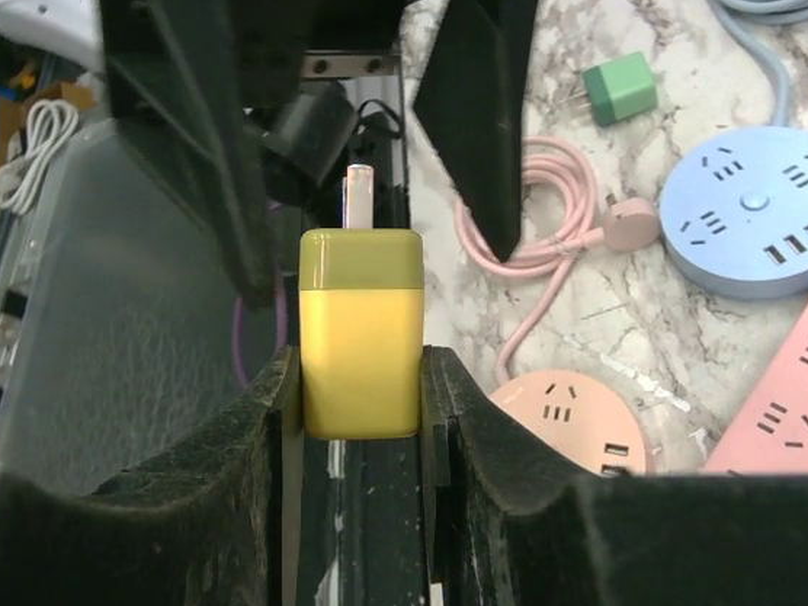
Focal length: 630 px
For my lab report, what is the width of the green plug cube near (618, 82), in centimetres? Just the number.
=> 4.6
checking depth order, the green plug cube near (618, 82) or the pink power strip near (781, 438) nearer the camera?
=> pink power strip
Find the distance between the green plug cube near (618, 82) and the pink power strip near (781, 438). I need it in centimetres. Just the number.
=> 27.0
